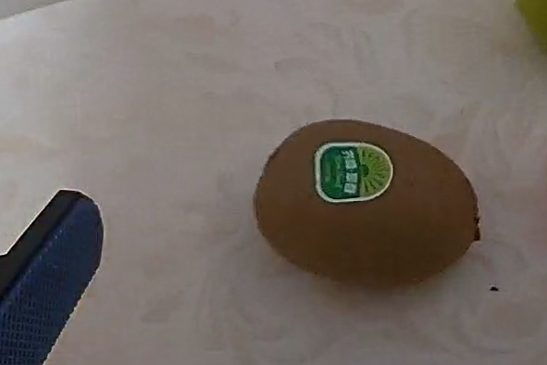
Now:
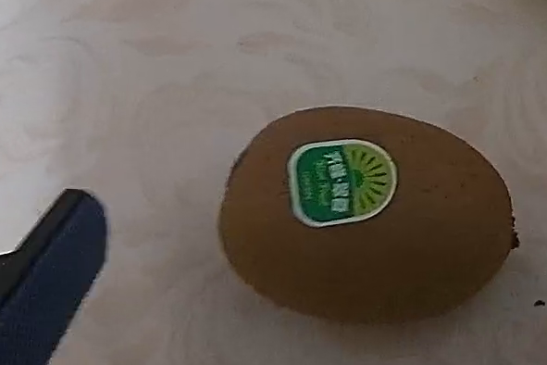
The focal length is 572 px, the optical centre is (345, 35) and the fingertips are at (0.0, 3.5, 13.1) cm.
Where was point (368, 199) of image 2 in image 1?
[371, 186]
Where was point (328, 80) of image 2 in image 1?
[345, 101]
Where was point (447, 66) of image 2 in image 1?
[440, 99]
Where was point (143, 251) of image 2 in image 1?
[186, 219]
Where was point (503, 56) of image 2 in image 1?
[485, 96]
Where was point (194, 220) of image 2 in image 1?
[226, 203]
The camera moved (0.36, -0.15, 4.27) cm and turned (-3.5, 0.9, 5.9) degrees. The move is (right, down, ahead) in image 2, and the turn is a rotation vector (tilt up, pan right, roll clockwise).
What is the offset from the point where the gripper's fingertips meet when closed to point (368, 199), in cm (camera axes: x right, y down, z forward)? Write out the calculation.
In image 1: (371, 186)
Lens distortion: small
Without the rotation = (371, 186) rotated by (3.5, -0.9, -5.9) degrees = (375, 146)
Parallax in y = 146 - 199 = -53 px
Pixels from centre = 146 - 35 = 111 px
Depth = (focal length · move down - pixels from centre · move ahead) / parallax = (572 · (-0.15) - 111 · 4.27) / (-53) = (-85.8 - 473.97) / (-53) = -559.77 / (-53) = 10.6 cm
Right of the camera = (x - centre x) · depth / focal length = (368 - 345) · 10.6 / 572 = 0.4 cm
Down from the camera = (y - centre y) · depth / focal length = (199 - 35) · 10.6 / 572 = 3.0 cm
Offset = (right, down, depth) - fingertips = (0.4, 3.0, 10.6) - (0.0, 3.5, 13.1) = (0.4, -0.5, -2.5) cm
Is that point where the fingertips would close? yes
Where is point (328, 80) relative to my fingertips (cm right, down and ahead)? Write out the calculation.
In image 1: (345, 101)
Lens distortion: small
Without the rotation = (345, 101) rotated by (3.5, -0.9, -5.9) degrees = (341, 66)
Parallax in y = 66 - 80 = -14 px
Pixels from centre = 66 - 35 = 31 px
Depth = (focal length · move down - pixels from centre · move ahead) / parallax = (572 · (-0.15) - 31 · 4.27) / (-14) = (-85.8 - 132.37) / (-14) = -218.17 / (-14) = 15.6 cm
Right of the camera = (x - centre x) · depth / focal length = (328 - 345) · 15.6 / 572 = -0.5 cm
Down from the camera = (y - centre y) · depth / focal length = (80 - 35) · 15.6 / 572 = 1.2 cm
Offset = (right, down, depth) - fingertips = (-0.5, 1.2, 15.6) - (0.0, 3.5, 13.1) = (-0.5, -2.3, 2.5) cm
Is that point where the fingertips would close? no
